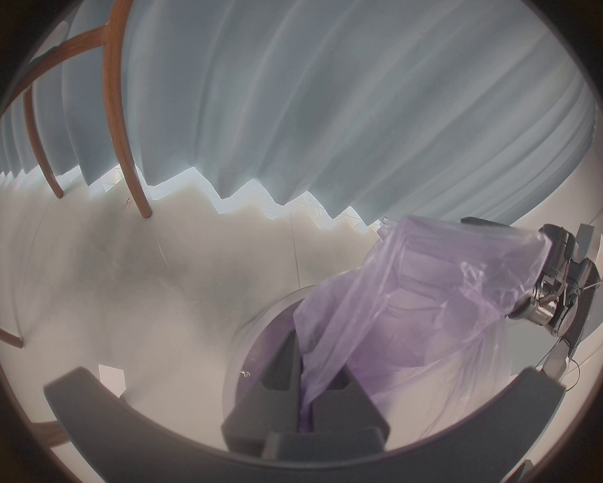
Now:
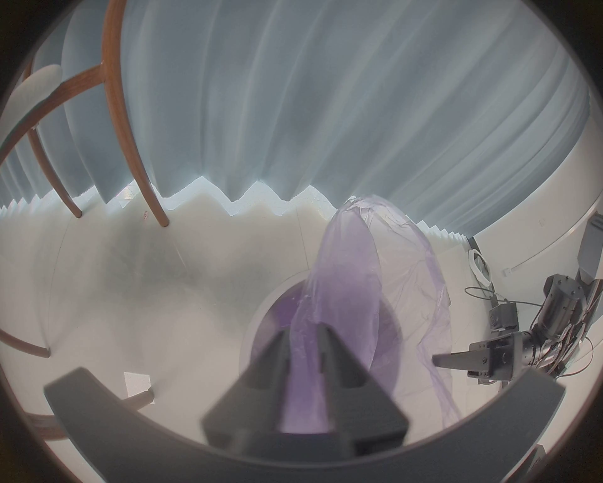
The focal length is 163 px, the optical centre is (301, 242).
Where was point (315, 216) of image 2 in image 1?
[309, 224]
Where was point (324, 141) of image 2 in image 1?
[329, 146]
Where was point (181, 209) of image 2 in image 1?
[166, 201]
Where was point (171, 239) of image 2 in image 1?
[153, 232]
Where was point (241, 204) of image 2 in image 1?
[232, 203]
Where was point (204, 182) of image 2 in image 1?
[195, 173]
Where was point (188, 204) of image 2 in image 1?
[176, 196]
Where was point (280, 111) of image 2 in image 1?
[287, 109]
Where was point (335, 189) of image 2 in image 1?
[334, 198]
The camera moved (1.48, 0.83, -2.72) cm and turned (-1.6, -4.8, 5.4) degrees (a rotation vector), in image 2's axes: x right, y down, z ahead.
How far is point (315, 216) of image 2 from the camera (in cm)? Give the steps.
Same point in image 1: (309, 224)
Lens distortion: small
With the camera's turn undone = (309, 224) rotated by (1.6, 4.8, -5.4) degrees = (321, 218)
Shift in x = 321 − 315 = 6 px, too small to triangulate
Estimated depth ≈ 58.5 cm
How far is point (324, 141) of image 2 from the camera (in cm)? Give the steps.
Same point in image 1: (329, 146)
Lens distortion: too large to triangulate
Estimated depth ≈ 35.5 cm
